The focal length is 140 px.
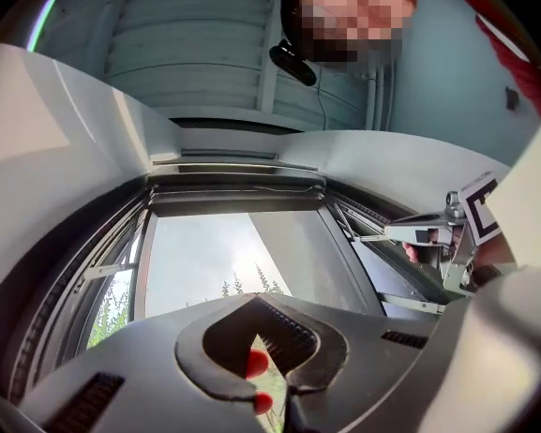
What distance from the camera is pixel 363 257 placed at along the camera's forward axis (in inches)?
17.80

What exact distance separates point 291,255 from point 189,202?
1.229 ft

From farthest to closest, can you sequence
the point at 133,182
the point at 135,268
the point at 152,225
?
the point at 152,225
the point at 133,182
the point at 135,268

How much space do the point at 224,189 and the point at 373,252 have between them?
54.5 centimetres

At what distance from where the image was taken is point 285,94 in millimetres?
1221

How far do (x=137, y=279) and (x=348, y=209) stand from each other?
2.219ft

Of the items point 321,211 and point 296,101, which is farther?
point 296,101

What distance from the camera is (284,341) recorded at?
0.230 ft

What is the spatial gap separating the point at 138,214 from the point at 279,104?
5.130 ft

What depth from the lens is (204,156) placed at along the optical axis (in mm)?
951

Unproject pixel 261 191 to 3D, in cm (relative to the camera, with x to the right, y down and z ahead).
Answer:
(-3.2, -8.7, 48.7)

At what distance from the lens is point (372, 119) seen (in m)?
1.327

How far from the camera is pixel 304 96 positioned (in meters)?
1.284

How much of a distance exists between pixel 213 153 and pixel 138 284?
0.984m

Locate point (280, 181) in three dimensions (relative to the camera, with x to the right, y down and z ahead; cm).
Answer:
(4.0, -13.4, 53.1)

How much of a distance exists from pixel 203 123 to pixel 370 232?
1350 mm

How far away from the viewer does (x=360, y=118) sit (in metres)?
1.618

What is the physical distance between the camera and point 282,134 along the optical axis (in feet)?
4.144

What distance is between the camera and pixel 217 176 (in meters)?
0.452

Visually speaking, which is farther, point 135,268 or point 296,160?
point 296,160

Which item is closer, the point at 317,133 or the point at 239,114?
the point at 317,133

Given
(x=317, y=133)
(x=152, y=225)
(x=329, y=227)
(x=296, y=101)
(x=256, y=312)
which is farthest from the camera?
(x=296, y=101)

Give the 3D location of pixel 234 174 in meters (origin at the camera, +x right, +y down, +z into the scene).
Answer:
(-0.123, -0.148, 0.478)
